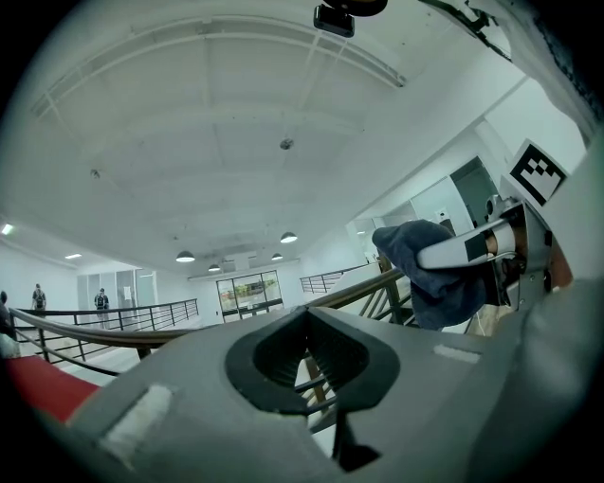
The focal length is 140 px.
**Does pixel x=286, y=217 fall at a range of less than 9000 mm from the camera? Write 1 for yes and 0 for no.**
1

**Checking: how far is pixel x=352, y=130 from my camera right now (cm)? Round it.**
Its depth is about 233 cm.

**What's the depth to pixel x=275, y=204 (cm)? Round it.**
Somewhere near 449 cm.

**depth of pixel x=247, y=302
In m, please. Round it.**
It's 7.44 m away.

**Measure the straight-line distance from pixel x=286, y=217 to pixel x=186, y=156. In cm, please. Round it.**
I'd say 386 cm.

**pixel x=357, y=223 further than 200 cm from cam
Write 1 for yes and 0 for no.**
1

